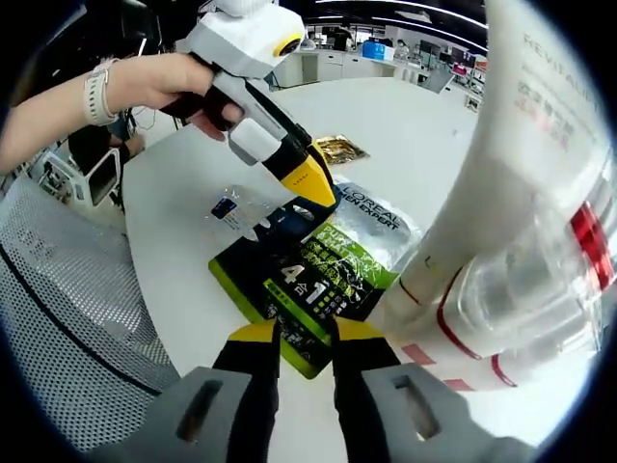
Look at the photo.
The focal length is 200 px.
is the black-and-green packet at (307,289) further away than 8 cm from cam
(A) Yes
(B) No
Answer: (A) Yes
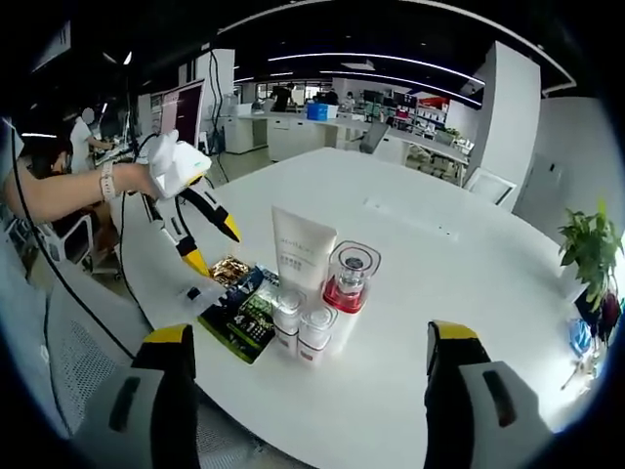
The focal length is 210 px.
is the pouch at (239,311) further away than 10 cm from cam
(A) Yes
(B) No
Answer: (A) Yes
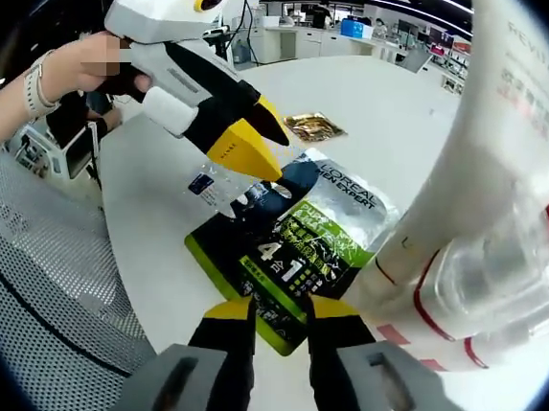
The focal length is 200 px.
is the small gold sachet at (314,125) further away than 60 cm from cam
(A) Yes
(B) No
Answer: (B) No
